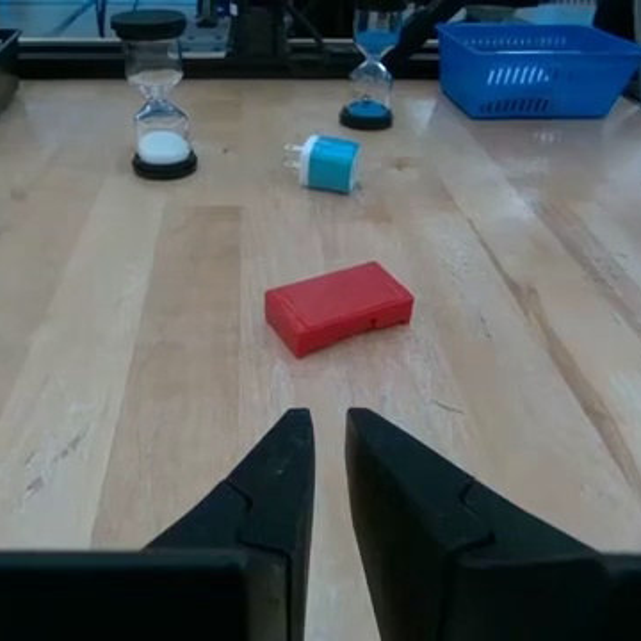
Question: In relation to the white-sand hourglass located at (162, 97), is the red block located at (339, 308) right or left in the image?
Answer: right

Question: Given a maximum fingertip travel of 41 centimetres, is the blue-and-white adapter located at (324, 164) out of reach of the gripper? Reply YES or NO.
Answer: NO.

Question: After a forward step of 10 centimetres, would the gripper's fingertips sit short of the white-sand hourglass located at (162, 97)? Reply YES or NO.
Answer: YES.

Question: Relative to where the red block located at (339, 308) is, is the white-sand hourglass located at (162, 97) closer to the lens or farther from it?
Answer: farther

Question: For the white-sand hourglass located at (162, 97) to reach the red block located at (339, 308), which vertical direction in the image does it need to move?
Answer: down

